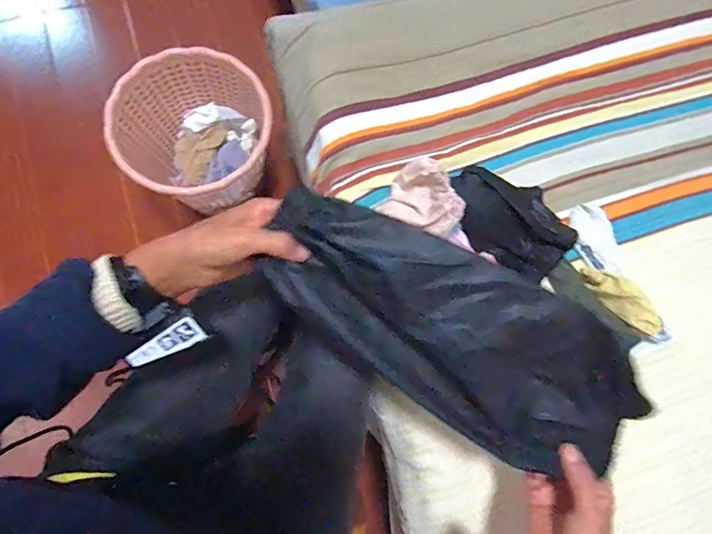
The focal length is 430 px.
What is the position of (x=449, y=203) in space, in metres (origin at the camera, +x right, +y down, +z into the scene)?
(0.106, -0.071, 0.484)

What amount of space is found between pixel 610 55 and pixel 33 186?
1.338 meters

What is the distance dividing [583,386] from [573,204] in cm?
30.9

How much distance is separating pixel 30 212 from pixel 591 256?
1.347 metres

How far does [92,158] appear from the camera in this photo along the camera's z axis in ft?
4.022

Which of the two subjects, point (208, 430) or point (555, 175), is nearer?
point (208, 430)

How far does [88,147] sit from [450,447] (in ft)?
4.076

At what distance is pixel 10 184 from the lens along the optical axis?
3.623 feet

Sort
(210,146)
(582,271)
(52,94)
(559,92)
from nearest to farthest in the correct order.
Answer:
(582,271), (559,92), (210,146), (52,94)

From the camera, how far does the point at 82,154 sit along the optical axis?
120.8 cm

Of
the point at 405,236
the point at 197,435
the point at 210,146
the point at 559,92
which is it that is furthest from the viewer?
the point at 210,146

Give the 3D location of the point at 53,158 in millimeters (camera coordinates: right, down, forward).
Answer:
(-815, -293, 1155)

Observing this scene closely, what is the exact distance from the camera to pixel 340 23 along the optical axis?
605 mm

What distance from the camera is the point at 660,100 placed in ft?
2.026

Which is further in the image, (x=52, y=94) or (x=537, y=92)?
(x=52, y=94)

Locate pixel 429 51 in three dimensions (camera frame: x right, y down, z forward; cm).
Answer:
(10.8, -31.6, 62.9)

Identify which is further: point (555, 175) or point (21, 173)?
point (21, 173)

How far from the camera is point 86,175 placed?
4.033 feet

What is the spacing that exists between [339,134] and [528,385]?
395mm

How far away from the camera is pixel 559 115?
0.619 m

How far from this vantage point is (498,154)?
0.610 metres

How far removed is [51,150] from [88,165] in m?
0.095

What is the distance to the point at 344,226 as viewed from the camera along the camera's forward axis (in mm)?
335
